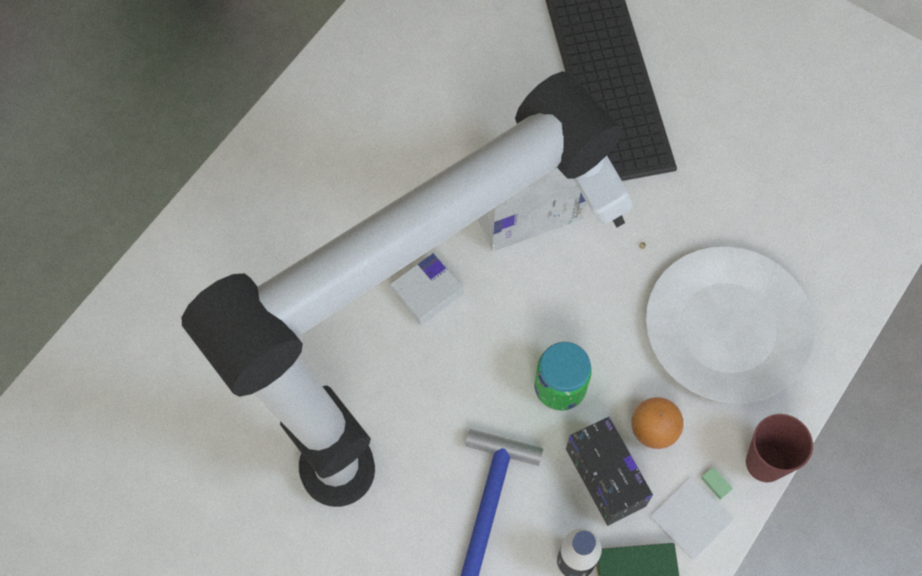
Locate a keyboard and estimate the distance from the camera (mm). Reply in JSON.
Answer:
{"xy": [614, 80], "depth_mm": 2085}

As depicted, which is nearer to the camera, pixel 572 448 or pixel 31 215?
pixel 572 448

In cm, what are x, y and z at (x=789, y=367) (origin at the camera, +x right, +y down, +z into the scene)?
(48.6, 11.8, 189.5)

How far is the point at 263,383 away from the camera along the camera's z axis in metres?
1.257

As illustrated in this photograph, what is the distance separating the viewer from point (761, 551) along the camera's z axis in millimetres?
2539

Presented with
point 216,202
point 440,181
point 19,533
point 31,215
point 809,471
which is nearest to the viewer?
point 440,181

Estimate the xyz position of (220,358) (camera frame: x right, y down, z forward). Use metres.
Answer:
(-0.228, 0.067, 1.213)

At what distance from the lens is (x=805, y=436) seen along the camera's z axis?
1.770 metres

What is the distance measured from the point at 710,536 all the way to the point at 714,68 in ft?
2.557

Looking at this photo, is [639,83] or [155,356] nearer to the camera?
[155,356]

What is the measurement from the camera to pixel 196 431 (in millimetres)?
1869

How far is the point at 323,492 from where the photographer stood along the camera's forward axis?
5.903ft

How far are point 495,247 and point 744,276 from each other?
15.08 inches

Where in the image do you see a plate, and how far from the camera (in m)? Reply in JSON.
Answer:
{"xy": [730, 325], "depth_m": 1.933}

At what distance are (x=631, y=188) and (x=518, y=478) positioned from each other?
1.659 feet

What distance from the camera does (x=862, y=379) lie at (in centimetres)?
268.0

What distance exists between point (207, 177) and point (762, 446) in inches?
37.33

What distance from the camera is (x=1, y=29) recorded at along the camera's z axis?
300.7 cm

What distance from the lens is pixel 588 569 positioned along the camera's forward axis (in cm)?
171.5
